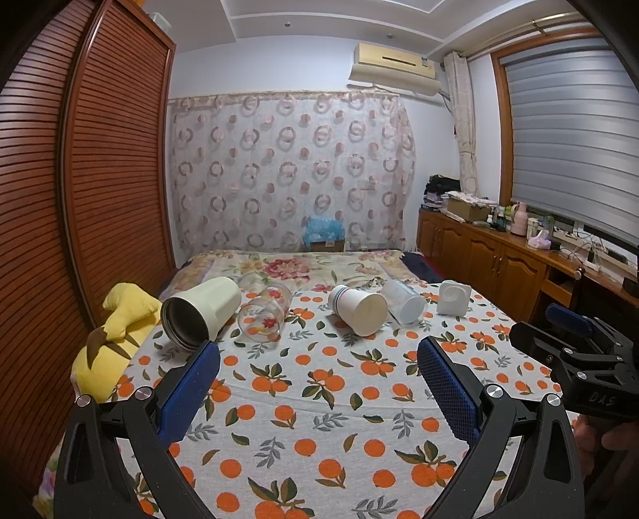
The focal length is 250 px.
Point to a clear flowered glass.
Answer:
[266, 313]

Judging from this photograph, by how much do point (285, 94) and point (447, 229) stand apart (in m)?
1.878

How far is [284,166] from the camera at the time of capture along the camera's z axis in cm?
204.9

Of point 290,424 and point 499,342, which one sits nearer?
point 290,424

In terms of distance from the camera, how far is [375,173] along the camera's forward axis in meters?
2.129

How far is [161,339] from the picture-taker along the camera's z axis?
334mm

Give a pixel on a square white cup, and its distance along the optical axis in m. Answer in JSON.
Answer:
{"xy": [453, 298], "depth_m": 0.414}

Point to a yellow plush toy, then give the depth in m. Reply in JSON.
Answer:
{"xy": [114, 339], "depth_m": 0.405}

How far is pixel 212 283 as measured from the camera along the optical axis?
0.375 m

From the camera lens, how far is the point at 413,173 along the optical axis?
7.136 ft

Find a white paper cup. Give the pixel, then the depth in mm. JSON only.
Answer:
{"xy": [358, 310], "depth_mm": 351}

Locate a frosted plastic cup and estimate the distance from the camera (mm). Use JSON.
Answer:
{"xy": [403, 302], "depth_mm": 379}

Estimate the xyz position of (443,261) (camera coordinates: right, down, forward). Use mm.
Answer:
(1085, -87, 1945)

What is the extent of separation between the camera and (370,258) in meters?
1.556

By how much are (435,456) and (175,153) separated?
2.557 m

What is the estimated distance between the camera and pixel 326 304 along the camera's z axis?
0.469 m

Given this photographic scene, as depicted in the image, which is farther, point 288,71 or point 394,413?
point 288,71

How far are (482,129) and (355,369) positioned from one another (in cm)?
244.6

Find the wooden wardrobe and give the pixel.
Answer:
(80, 199)

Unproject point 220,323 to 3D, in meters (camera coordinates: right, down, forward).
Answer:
(-0.145, 0.076, 0.334)

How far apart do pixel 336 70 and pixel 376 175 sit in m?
1.143

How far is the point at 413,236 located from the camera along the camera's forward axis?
240.9 cm

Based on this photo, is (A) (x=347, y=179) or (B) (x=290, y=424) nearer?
(B) (x=290, y=424)
